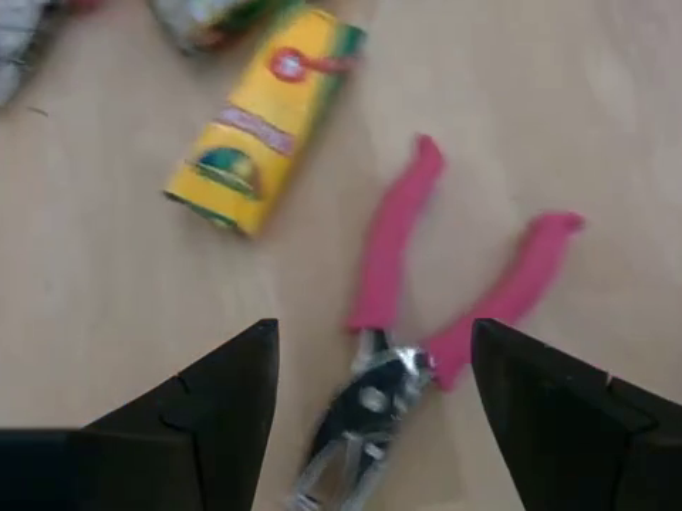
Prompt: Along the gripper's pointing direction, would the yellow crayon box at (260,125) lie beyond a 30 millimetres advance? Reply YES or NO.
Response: YES

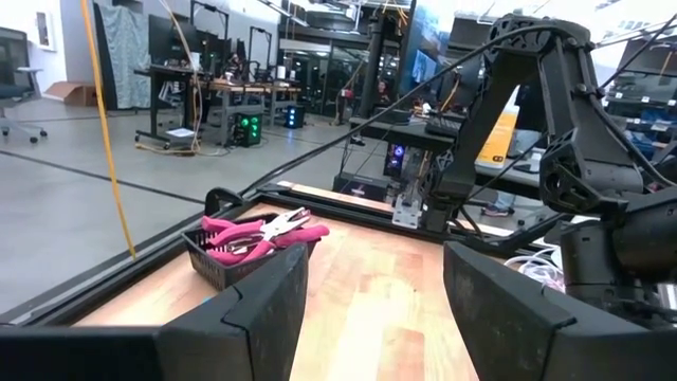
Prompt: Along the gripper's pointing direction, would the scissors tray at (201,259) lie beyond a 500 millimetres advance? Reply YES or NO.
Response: NO

